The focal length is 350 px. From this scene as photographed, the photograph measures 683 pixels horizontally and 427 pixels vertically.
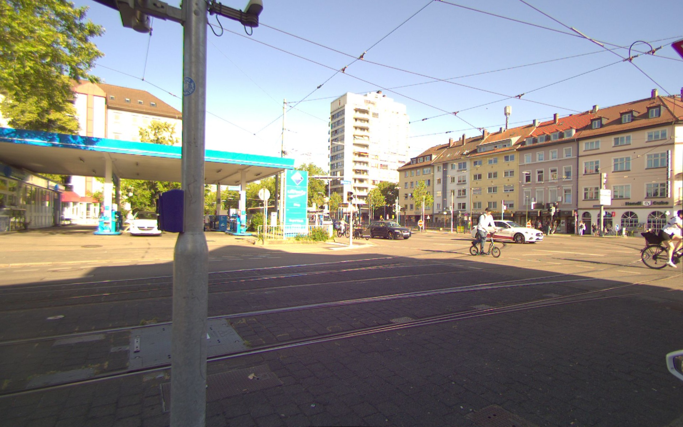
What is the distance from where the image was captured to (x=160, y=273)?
806 cm

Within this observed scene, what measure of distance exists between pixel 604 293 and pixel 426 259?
519 cm

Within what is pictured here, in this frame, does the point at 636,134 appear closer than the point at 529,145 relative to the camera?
Yes

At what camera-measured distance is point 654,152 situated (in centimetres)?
4655

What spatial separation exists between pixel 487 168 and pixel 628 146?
2304cm

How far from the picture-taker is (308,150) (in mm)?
32126

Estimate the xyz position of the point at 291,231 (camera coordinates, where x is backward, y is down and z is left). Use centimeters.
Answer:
(-1972, 82, 295)

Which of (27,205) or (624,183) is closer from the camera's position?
(27,205)

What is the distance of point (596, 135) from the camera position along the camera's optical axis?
52.5m

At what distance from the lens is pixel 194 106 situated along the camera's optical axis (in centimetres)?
168

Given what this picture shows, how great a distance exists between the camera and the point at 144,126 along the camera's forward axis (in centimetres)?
5029

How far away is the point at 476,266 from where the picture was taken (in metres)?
9.85

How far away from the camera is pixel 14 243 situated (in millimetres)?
14302

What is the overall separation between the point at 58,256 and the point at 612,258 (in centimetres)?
1937

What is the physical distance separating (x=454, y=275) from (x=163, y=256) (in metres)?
10.4

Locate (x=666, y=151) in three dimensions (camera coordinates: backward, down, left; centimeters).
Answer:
(-4547, -809, -4182)

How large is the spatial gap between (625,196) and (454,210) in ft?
97.3

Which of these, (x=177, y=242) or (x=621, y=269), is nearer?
(x=621, y=269)

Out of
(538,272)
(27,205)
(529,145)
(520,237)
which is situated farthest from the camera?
(529,145)

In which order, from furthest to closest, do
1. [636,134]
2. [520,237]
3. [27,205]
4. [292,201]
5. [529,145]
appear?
[529,145] > [636,134] > [27,205] > [520,237] > [292,201]

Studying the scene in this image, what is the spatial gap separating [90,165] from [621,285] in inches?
1243

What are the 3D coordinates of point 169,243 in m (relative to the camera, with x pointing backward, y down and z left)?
(-16.38, 1.23, 8.16)

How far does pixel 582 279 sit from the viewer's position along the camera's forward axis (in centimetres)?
810
